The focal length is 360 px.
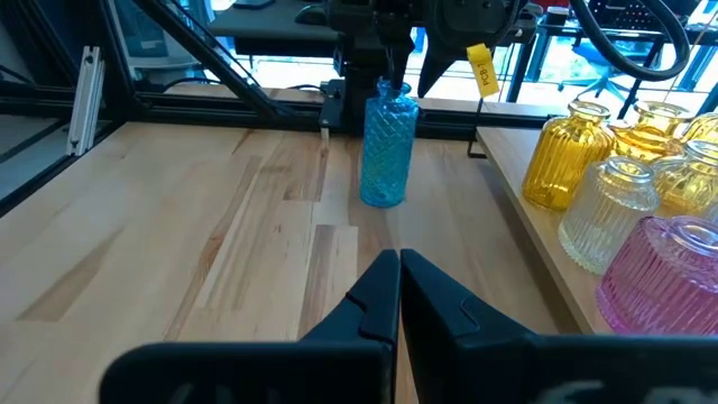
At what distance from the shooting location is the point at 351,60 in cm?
49.0

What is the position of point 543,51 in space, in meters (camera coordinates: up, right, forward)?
(1.281, 1.512, 3.062)

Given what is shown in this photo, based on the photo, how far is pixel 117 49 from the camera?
19.60 inches

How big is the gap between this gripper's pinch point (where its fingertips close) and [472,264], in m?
0.266

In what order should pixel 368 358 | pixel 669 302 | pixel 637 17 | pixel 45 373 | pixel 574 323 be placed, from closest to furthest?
pixel 368 358 < pixel 669 302 < pixel 45 373 < pixel 574 323 < pixel 637 17

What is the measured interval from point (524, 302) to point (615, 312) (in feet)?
0.256

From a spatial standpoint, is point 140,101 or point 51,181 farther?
point 140,101

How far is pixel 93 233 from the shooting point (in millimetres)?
353

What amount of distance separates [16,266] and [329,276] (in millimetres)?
274

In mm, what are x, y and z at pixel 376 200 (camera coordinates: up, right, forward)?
(2, 12, 415)

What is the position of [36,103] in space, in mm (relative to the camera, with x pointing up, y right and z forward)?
(148, -498, 544)

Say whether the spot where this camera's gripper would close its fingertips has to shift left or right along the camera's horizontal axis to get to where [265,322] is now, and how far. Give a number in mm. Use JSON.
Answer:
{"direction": "left", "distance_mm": 90}

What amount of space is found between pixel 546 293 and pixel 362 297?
313mm

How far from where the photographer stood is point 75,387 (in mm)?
237

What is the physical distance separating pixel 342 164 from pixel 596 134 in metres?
0.291

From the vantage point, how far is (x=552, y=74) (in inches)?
127.45

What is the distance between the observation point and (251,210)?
0.400 meters

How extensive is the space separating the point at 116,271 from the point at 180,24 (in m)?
0.344

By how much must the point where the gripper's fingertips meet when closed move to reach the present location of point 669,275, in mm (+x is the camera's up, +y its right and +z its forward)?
(-25, 167, 102)

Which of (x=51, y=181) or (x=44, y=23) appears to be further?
(x=44, y=23)

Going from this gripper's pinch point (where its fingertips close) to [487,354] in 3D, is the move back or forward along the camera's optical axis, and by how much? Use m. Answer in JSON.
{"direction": "back", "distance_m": 0.064}

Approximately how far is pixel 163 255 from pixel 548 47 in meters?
3.541

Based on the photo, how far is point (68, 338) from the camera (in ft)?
0.868

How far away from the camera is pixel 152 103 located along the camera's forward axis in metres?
0.565

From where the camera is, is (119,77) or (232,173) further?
(119,77)

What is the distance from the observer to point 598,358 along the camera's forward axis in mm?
34

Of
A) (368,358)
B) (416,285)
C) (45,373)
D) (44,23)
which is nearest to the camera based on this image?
(368,358)
